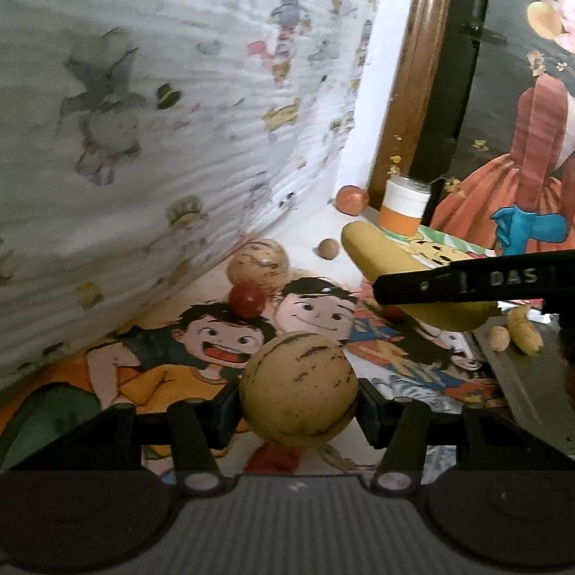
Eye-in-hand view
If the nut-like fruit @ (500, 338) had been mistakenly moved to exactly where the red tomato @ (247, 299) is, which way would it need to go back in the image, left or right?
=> right
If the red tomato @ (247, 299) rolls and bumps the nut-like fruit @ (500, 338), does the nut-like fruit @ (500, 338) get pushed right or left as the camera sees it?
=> right
